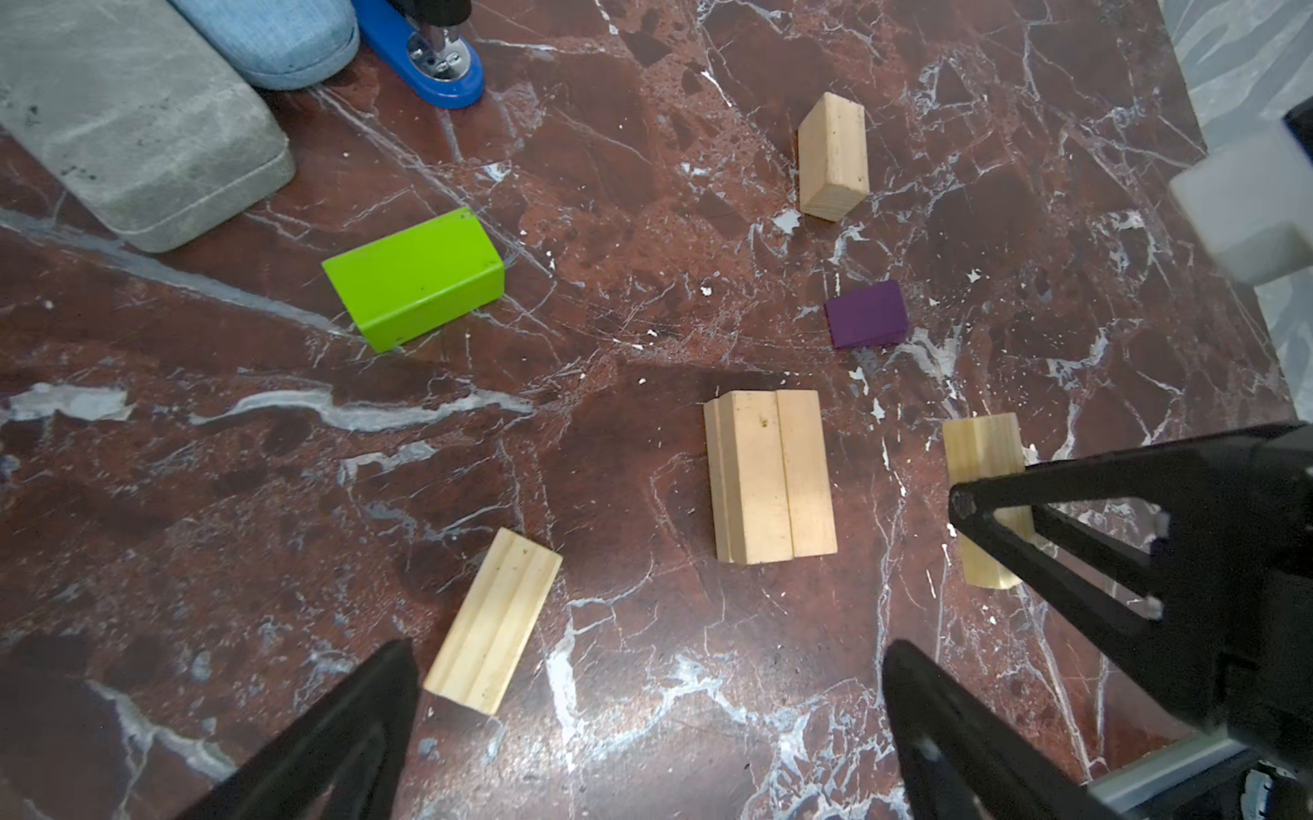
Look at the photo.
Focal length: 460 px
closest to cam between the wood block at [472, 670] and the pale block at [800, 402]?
The wood block.
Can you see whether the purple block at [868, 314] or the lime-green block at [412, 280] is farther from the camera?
The purple block.
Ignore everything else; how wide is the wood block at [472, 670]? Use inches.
Approximately 1.1 inches.
